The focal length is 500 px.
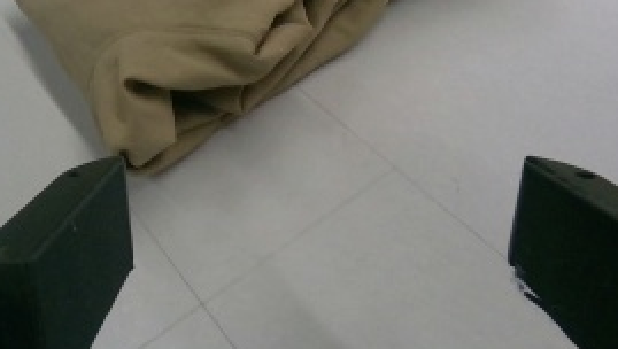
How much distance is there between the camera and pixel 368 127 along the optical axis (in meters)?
0.219

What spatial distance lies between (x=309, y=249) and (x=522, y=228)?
0.096 m

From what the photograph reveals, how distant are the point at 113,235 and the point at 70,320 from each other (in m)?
0.020

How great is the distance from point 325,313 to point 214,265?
42mm

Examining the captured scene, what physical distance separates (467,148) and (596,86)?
0.262ft

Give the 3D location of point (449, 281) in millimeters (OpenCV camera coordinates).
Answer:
(48, 37, 178)

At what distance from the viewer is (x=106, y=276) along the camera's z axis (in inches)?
3.39

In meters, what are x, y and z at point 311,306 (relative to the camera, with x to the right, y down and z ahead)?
(0.000, 0.044, 0.169)

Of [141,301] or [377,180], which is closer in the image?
[141,301]

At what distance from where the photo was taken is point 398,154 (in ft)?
0.691

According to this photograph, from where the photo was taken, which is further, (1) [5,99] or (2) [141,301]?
(1) [5,99]

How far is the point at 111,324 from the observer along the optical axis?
16.2 cm

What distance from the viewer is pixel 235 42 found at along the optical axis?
17.6 centimetres

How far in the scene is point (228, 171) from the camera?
20.1 cm

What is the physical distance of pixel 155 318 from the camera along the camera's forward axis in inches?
6.45

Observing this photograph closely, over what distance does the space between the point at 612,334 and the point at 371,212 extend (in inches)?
4.62

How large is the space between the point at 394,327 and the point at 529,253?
8.1 centimetres

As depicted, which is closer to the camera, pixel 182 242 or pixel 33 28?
pixel 182 242

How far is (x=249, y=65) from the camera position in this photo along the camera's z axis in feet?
0.592

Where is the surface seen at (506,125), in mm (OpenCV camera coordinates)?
(86, -22, 224)

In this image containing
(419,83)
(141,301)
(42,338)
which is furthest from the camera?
(419,83)

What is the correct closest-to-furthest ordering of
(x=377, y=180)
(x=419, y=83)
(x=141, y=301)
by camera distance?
(x=141, y=301) < (x=377, y=180) < (x=419, y=83)

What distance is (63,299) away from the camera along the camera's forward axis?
0.070 metres
